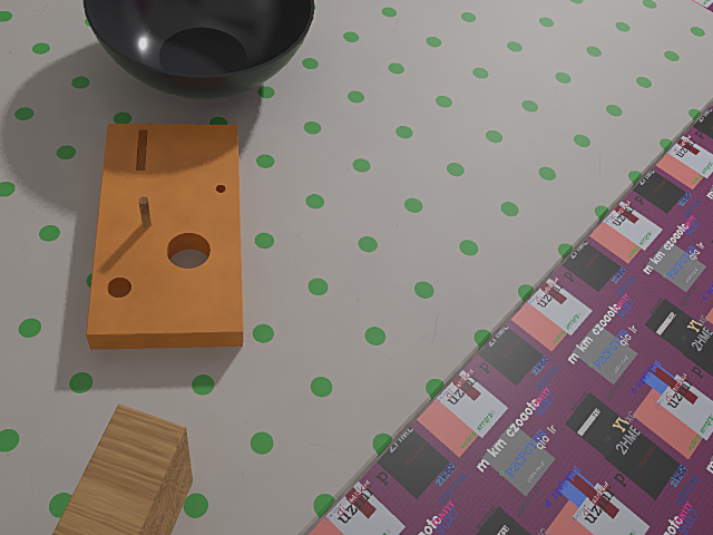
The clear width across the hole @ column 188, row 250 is 3.1 cm.
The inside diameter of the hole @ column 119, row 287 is 1.7 cm.
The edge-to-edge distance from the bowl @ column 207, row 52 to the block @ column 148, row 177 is 2.3 cm.
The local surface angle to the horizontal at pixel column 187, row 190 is 0 deg.
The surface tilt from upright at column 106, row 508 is 90 deg.
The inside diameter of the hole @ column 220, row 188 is 0.8 cm.
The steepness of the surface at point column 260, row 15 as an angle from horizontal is 45 deg.
